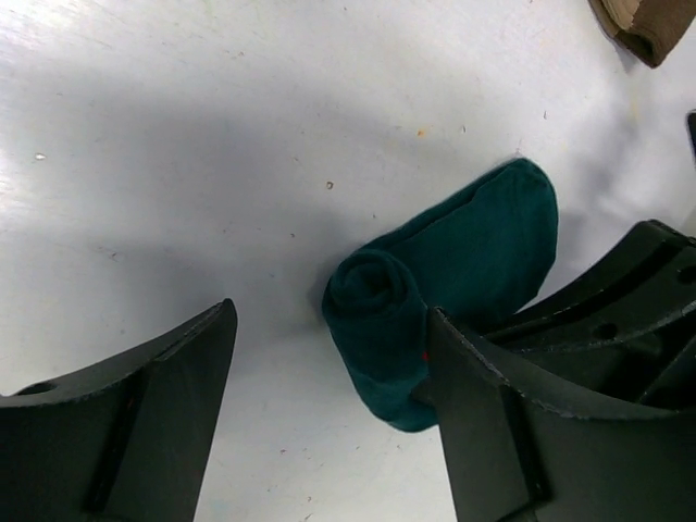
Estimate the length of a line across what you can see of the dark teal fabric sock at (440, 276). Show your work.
True size: about 13.0 cm
Edges: (355, 385), (530, 162)
Size in the image = sqrt((530 - 355)^2 + (385 - 162)^2) = 283 px
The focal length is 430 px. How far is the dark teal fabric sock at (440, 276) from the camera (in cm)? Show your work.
Depth = focal length * true size / size in the image = 430 * 13.0 / 283 = 19.8 cm
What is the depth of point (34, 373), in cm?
13.3
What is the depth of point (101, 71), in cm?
11.2
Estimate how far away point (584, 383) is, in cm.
17.3
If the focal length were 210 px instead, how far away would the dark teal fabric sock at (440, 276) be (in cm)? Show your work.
Depth = focal length * true size / size in the image = 210 * 13.0 / 283 = 9.6 cm
